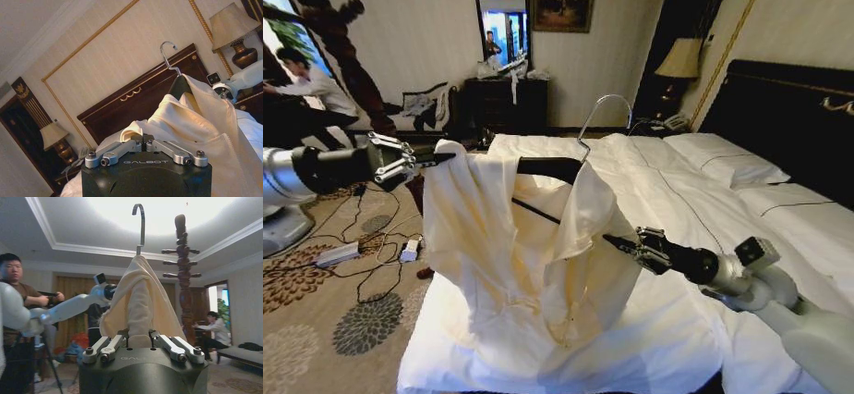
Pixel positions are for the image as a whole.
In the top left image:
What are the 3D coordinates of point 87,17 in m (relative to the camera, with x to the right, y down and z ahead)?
(-0.596, -1.097, 2.136)

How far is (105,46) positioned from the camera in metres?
2.18

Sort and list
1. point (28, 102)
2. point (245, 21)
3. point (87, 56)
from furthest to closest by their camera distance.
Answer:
point (28, 102) → point (87, 56) → point (245, 21)

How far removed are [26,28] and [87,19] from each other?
817 mm

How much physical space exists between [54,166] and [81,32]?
2.84 meters

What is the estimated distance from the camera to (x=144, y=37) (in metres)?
2.00

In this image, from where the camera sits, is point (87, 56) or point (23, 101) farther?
point (23, 101)

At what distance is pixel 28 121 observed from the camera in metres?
3.22

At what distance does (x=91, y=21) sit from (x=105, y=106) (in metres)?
1.18

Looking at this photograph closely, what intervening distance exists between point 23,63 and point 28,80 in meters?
0.29

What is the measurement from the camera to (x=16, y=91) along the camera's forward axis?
2.85 metres

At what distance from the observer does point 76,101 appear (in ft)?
8.42

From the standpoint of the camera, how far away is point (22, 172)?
10.429ft

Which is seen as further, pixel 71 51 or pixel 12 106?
pixel 12 106

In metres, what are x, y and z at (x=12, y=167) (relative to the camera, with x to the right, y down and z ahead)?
(-2.303, 1.281, 3.083)

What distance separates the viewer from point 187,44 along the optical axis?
1.89 metres

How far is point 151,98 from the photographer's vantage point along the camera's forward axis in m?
2.15
